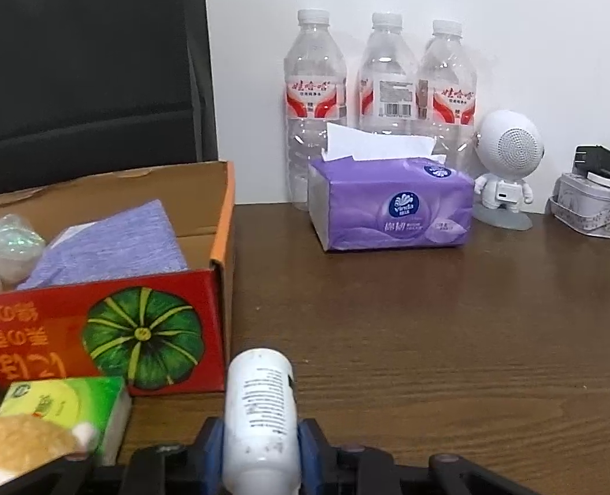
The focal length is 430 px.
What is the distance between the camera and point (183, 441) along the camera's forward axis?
17.7cm

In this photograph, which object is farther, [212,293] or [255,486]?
[212,293]

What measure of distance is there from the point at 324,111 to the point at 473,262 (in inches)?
8.22

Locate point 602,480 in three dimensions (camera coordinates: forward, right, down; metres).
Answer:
(0.148, 0.150, 0.102)

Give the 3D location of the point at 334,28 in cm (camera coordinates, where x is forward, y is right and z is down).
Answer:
(45.2, 3.9, -25.6)

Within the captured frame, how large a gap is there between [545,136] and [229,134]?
41.1 centimetres

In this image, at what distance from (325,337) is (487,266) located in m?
0.188

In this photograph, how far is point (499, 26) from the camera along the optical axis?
447 mm

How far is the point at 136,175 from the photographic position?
375mm

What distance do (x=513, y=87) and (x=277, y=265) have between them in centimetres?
38.9

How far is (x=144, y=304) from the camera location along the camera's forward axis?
0.180 metres

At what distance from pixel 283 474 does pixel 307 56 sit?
1.354 feet

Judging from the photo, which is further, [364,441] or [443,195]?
[443,195]

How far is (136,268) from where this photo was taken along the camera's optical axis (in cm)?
26.5

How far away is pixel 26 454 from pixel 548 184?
0.625 metres

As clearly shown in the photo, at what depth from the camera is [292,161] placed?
46.8 centimetres

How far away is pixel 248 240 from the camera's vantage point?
15.92 inches

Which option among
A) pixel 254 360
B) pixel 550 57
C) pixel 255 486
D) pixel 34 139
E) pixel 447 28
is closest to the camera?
pixel 255 486

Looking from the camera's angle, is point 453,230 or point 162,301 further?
point 453,230

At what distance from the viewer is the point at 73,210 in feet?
1.232

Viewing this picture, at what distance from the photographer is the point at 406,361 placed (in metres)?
0.237

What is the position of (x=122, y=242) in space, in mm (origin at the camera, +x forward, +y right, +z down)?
(275, -124, -7)

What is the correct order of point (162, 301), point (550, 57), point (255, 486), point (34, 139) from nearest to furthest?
point (255, 486), point (162, 301), point (34, 139), point (550, 57)
